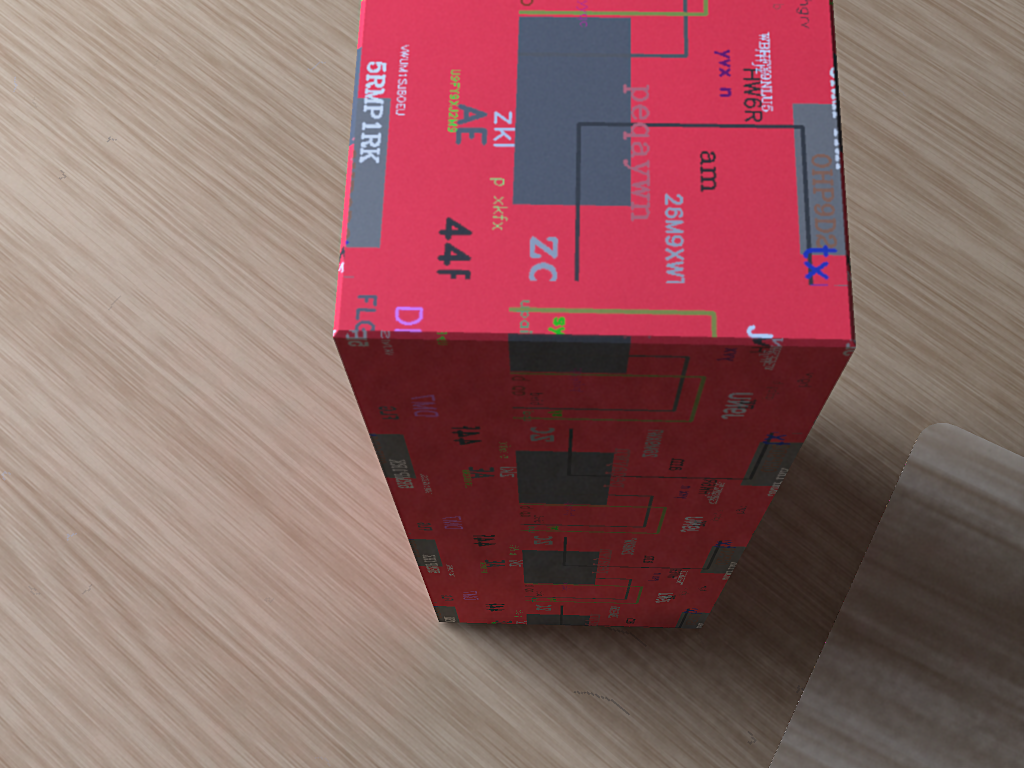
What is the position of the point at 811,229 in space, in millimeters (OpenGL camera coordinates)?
(41, 21, -187)

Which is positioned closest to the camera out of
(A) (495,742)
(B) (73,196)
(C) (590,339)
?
(C) (590,339)

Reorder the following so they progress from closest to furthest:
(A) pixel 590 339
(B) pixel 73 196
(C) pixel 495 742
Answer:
(A) pixel 590 339 → (C) pixel 495 742 → (B) pixel 73 196

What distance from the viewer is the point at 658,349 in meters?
0.184

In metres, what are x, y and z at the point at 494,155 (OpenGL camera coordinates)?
(-0.002, 0.032, -0.192)

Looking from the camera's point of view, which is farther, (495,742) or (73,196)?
(73,196)

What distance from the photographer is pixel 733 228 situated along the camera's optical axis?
187 millimetres

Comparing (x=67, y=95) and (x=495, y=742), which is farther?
(x=67, y=95)

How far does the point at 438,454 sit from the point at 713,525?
6.6cm

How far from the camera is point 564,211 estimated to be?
18.9 centimetres

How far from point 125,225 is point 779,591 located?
22.2 cm

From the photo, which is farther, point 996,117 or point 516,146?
point 996,117

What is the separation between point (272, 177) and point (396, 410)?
8.87 inches

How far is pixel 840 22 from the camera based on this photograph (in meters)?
0.433

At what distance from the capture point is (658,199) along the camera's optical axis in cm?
18.9

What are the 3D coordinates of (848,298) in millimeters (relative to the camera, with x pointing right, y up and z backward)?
(45, 12, -183)

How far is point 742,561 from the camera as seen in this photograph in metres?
0.370

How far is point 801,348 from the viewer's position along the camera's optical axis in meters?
0.182

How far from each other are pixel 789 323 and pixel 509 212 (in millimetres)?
41

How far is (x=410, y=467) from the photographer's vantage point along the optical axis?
0.237m

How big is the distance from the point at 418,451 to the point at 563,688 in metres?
0.151

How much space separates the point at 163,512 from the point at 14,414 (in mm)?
55

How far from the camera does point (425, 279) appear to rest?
18.6cm
